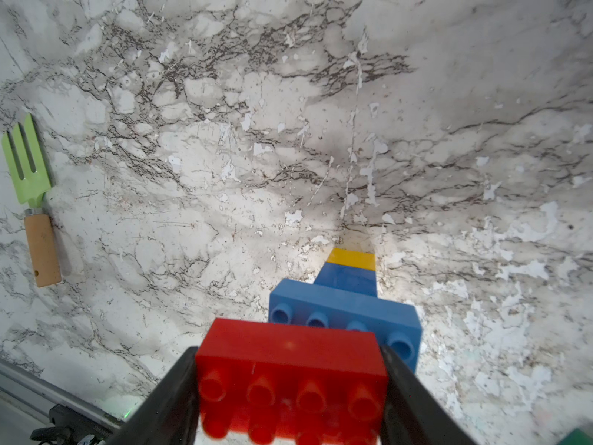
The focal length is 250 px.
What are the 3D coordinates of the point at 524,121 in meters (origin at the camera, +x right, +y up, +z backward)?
(0.138, 0.057, -0.161)

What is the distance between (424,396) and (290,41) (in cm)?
21.4

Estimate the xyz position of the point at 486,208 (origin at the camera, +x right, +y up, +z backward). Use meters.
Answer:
(0.124, 0.008, -0.172)

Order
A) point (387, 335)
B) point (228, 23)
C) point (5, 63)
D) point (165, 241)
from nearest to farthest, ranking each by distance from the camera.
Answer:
point (387, 335) → point (228, 23) → point (165, 241) → point (5, 63)

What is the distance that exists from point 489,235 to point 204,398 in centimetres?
18.9

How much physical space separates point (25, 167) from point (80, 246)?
0.117 meters

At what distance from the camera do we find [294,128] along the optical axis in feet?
0.648

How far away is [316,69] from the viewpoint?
187 millimetres

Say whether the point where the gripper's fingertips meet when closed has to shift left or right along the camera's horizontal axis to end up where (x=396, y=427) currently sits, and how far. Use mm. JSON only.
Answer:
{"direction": "right", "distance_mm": 30}

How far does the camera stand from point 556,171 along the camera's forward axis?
16.0cm

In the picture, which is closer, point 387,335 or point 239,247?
point 387,335

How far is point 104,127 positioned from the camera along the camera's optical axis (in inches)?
9.79

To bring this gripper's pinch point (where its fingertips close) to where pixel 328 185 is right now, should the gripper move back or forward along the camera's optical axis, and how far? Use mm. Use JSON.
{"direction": "forward", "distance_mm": 101}

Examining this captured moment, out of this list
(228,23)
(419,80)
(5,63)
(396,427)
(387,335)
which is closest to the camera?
(396,427)

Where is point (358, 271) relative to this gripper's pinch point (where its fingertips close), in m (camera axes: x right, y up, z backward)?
(0.043, 0.022, -0.061)

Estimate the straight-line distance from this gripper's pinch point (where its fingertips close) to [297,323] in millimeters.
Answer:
15

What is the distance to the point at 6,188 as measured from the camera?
30.7 cm

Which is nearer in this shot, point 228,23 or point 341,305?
point 341,305

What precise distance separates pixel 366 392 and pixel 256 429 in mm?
30

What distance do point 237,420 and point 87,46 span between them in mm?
342

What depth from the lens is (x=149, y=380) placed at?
28.2cm

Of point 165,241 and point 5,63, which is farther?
point 5,63

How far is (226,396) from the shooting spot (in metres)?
0.072

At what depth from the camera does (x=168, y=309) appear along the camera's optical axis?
25.9cm

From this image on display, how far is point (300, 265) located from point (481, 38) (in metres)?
0.185

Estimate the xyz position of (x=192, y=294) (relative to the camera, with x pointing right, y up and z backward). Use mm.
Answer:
(-107, -69, -247)

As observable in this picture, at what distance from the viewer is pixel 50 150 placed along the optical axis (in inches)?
10.83
